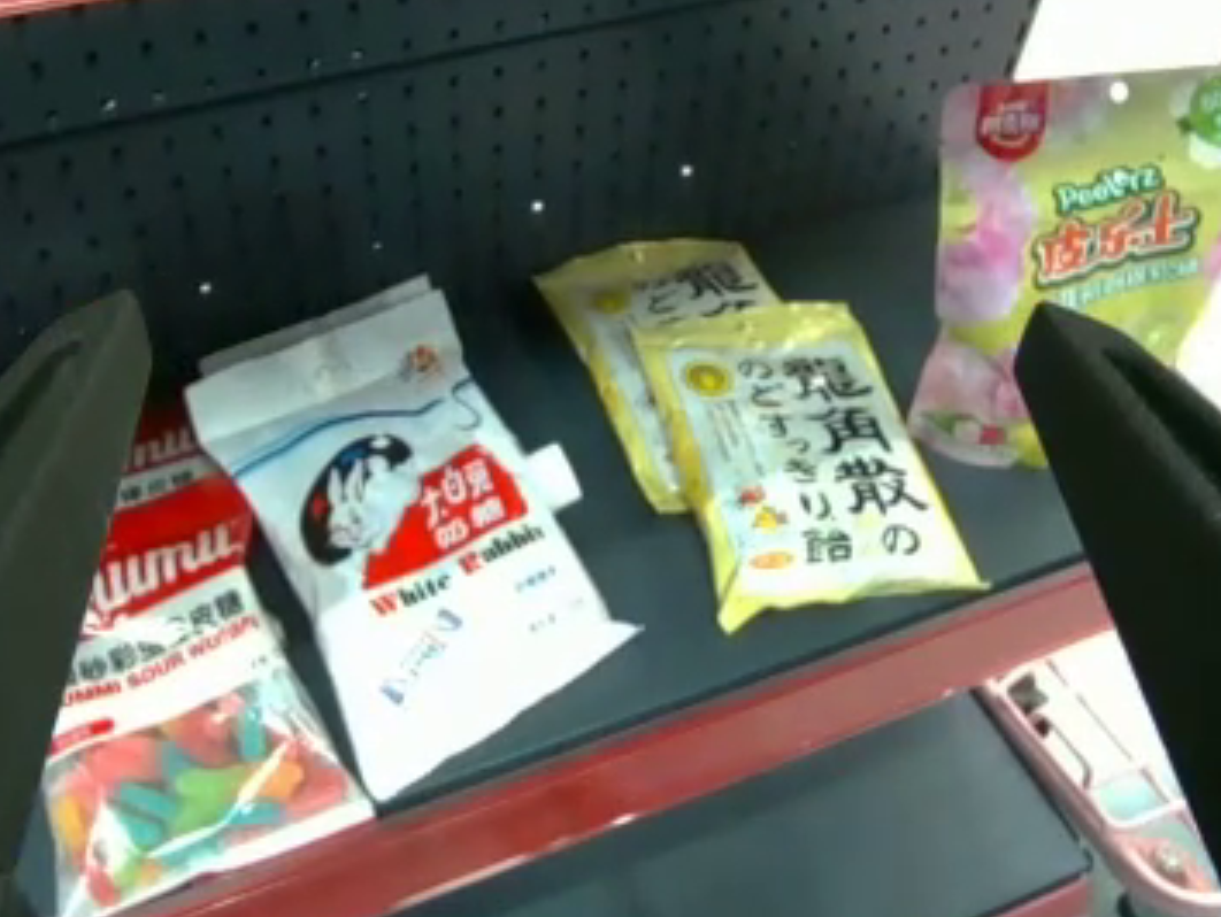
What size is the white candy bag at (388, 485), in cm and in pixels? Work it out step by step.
True size ≈ 21.3 cm
Edge pixels: (314, 336), (506, 721)
Apparent size = √((506 - 314)² + (721 - 336)²) = 430 px
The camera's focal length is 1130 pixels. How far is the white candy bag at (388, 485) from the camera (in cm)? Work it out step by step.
Distance = focal length × true size / apparent size = 1130 × 21.3 / 430 = 56.0 cm
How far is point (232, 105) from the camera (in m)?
0.55
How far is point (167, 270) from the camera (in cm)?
59.5
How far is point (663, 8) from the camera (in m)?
0.60
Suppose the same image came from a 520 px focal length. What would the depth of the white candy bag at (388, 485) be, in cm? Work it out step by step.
Distance = focal length × true size / apparent size = 520 × 21.3 / 430 = 25.8 cm
